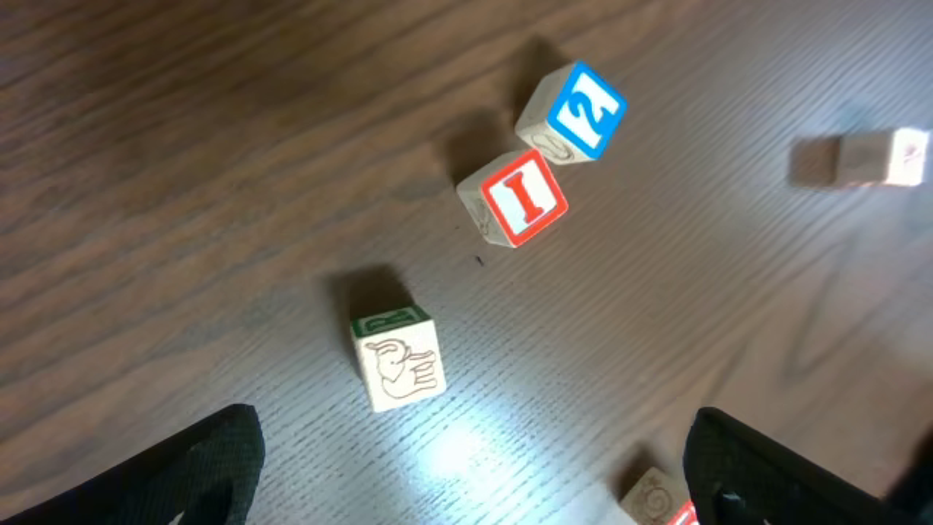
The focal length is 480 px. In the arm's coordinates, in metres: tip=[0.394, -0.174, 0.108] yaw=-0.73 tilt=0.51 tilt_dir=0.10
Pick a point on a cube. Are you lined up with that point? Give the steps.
Cube: at (394, 334)
Where the gripper would land: (384, 334)
Error right in the picture: about 0.004 m
Error up in the picture: about 0.001 m
Picture right, in the arm's axes = (cos(yaw), sin(yaw)) = (cos(-0.73), sin(-0.73)) = (0.745, -0.667)
Picture up, in the arm's axes = (-sin(yaw), cos(yaw)) = (0.667, 0.745)
Move = error right * picture right + error up * picture up = 0.004 * (0.745, -0.667) + 0.001 * (0.667, 0.745) = (0.004, -0.002) m
Goal = tip + move = (0.394, -0.174) + (0.004, -0.002) = (0.398, -0.176) m
Length of the move = sqrt(0.004^2 + (-0.002)^2) = 0.004 m
Lined up (within 0.02 m)? 0.004 < 0.02, so yes
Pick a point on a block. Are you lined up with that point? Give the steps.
Block: at (575, 110)
Where the gripper would land: (384, 334)
Error right in the picture: about 0.076 m
Error up in the picture: about 0.088 m
Picture right, in the arm's axes = (cos(yaw), sin(yaw)) = (cos(-0.73), sin(-0.73)) = (0.745, -0.667)
Picture up, in the arm's axes = (-sin(yaw), cos(yaw)) = (0.667, 0.745)
Move = error right * picture right + error up * picture up = 0.076 * (0.745, -0.667) + 0.088 * (0.667, 0.745) = (0.115, 0.015) m
Goal = tip + move = (0.394, -0.174) + (0.115, 0.015) = (0.509, -0.159) m
Length of the move = sqrt(0.115^2 + 0.015^2) = 0.116 m
Lined up (within 0.02 m)? 0.116 >= 0.02, so no
